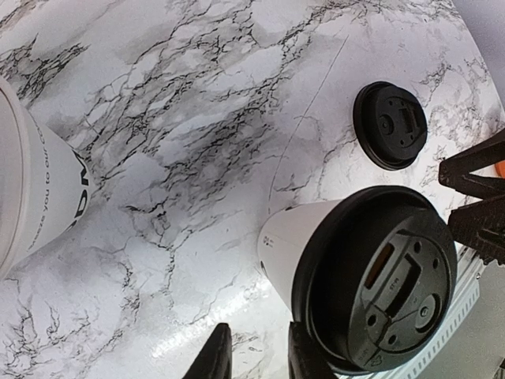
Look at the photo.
Prompt: Tell me where the lid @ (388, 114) is, measured from the fingertips: x, y, z in centimeters, camera axes x forward, y left, z up.
Response: 12.2, -11.8, 12.6

Prompt: Tell me the coordinates of the lidless white cup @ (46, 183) in the camera's frame of reference, where the axes are x forward, y left, z up, in centimeters.
Response: 8.2, 8.2, 0.4

